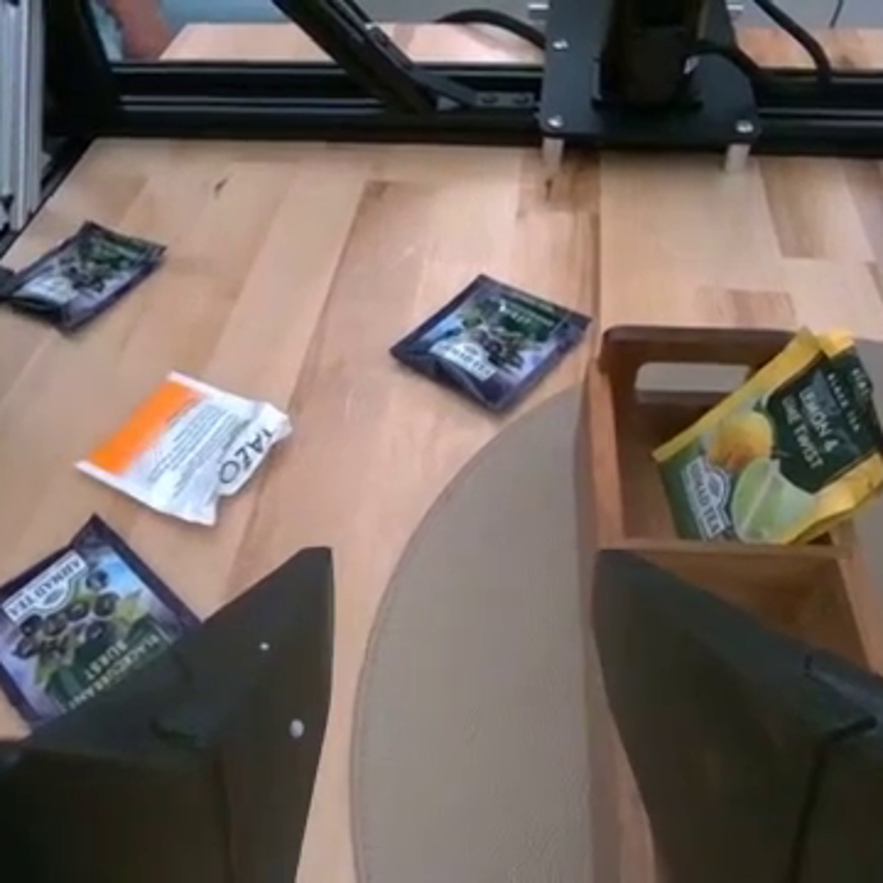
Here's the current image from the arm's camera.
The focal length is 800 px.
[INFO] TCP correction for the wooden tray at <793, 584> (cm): right by 11.4; down by 7.3
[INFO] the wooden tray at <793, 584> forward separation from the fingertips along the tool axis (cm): 12.3
